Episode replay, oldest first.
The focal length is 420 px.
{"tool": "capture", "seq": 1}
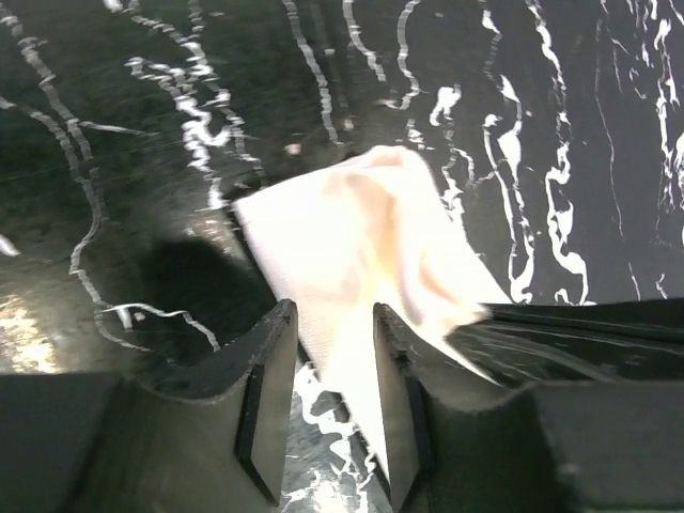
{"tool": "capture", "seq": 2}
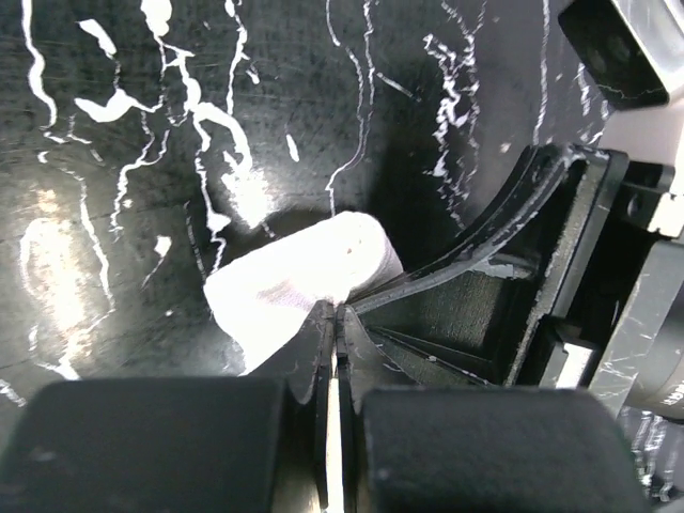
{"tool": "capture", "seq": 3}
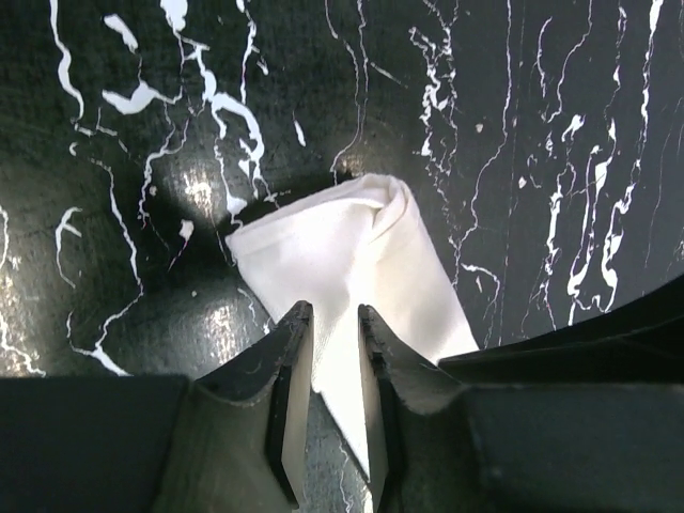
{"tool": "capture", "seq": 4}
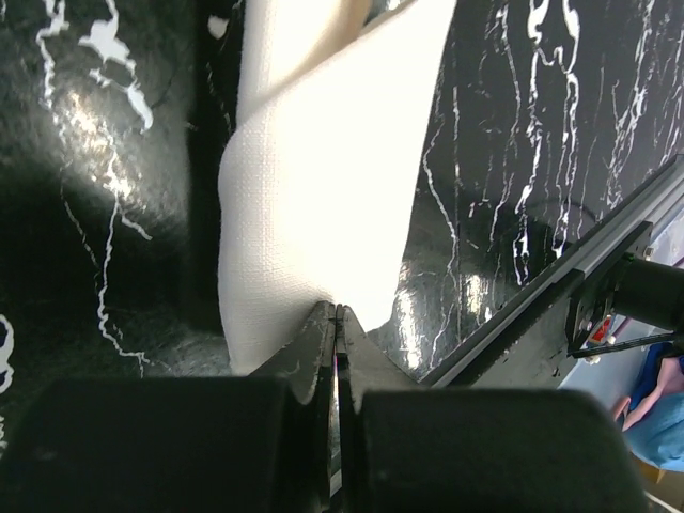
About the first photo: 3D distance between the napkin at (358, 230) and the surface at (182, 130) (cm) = 8
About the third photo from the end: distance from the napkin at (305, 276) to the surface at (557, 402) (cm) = 13
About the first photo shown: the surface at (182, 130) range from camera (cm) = 15
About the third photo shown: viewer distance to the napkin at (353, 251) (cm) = 16
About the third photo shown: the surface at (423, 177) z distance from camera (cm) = 21
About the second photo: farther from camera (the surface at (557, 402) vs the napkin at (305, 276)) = napkin at (305, 276)
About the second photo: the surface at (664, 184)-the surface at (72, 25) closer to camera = surface at (664, 184)
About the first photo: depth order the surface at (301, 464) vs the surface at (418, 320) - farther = surface at (301, 464)
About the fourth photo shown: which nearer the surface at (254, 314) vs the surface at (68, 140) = surface at (68, 140)
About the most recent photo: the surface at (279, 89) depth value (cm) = 12
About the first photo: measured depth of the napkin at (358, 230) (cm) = 17
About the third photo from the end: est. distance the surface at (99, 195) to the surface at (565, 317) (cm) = 15
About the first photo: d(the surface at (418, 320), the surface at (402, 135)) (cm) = 9
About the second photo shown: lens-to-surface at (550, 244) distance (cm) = 12
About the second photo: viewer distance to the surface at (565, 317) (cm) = 12
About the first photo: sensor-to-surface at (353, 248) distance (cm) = 17
